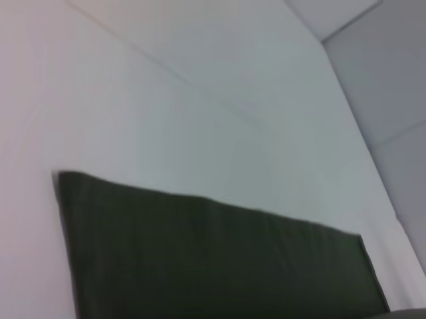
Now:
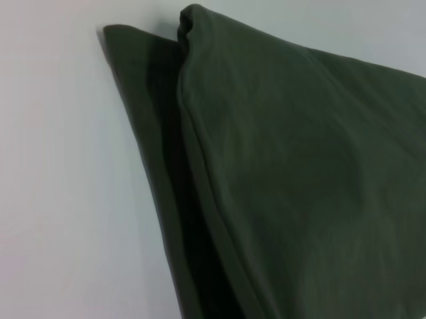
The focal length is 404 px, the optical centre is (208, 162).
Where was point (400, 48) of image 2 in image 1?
[311, 187]
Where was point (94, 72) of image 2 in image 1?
[48, 210]
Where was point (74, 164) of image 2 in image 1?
[20, 295]
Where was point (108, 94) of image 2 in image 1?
[58, 229]
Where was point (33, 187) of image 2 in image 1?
out of view
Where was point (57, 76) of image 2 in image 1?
[16, 213]
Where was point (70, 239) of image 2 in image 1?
out of view
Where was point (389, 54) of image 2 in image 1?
[301, 192]
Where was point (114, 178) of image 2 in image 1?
[54, 309]
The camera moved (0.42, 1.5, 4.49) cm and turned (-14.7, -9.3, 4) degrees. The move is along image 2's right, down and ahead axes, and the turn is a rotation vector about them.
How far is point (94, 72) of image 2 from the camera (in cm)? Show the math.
Same point in image 1: (48, 210)
Lens distortion: small
With the camera's turn undone = (48, 210) rotated by (14.7, 9.3, -4) degrees = (120, 114)
Shift in y = 114 − 72 = 42 px
Pixels from centre = 114 − 162 = -48 px
Depth = (focal length × move down − pixels from centre × move ahead) / shift = (404 × 1.5 − (-48) × 4.49) / 42 = (606 − (-215.52)) / 42 = 821.52 / 42 = 19.6 cm
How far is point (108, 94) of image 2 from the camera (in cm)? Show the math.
Same point in image 1: (58, 229)
Lens distortion: small
With the camera's turn undone = (58, 229) rotated by (14.7, 9.3, -4) degrees = (132, 131)
Shift in y = 131 − 94 = 37 px
Pixels from centre = 131 − 162 = -31 px
Depth = (focal length × move down − pixels from centre × move ahead) / shift = (404 × 1.5 − (-31) × 4.49) / 37 = (606 − (-139.19)) / 37 = 745.19 / 37 = 20.1 cm
